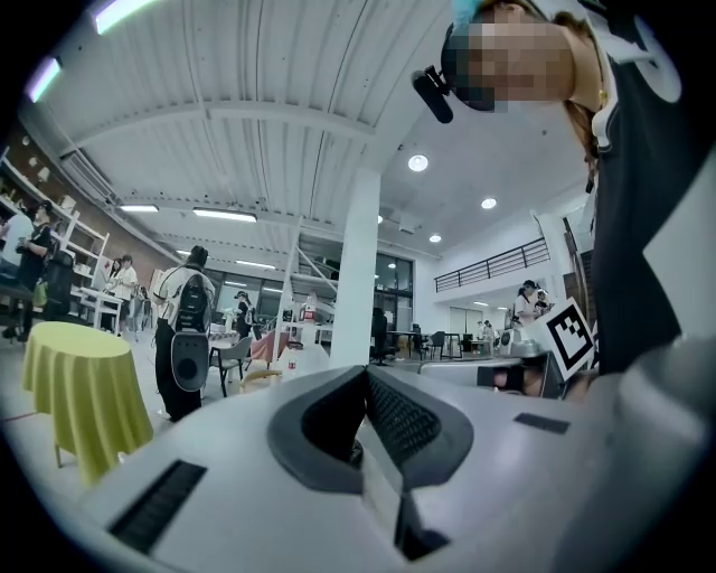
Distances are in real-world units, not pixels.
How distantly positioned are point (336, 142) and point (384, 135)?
0.602 meters

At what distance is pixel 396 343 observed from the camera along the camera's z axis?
583.0cm

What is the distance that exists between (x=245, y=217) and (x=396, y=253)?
597.4 cm

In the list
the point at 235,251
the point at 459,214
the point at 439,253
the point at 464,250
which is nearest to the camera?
the point at 235,251

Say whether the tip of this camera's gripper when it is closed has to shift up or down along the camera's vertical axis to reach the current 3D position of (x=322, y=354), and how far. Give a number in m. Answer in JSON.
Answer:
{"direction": "down", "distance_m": 0.945}

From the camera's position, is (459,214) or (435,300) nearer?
(459,214)

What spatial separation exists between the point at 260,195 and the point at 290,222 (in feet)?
2.385

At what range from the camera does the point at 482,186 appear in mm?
4169

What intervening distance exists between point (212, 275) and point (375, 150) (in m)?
5.798

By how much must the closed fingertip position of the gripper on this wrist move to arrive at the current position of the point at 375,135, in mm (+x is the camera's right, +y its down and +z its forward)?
(98, -1487, 1188)

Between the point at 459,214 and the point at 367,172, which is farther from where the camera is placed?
the point at 459,214

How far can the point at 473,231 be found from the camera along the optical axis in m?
6.286

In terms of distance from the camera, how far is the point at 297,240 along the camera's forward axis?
146.5 centimetres

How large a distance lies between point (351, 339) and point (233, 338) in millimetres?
1960

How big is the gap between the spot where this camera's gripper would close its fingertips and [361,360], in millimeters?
1225

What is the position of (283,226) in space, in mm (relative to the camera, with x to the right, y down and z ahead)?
(-1570, -1127, 2976)

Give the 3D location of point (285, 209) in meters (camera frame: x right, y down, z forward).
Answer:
(-1.444, -1.376, 2.766)

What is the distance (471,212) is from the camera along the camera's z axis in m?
5.317

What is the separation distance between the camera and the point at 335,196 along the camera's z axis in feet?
7.997

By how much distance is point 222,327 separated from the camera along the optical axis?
5.841ft

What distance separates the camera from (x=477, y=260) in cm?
605.5

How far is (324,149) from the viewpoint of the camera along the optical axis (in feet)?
5.453

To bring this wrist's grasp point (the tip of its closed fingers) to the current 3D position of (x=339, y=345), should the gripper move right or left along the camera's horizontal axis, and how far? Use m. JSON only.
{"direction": "left", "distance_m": 0.203}

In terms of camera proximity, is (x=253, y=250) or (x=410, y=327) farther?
(x=410, y=327)

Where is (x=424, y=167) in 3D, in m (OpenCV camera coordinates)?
(1.660, -3.234, 3.915)

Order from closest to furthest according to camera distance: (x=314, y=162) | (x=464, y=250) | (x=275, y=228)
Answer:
(x=314, y=162), (x=275, y=228), (x=464, y=250)

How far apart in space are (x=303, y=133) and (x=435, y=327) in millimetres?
7686
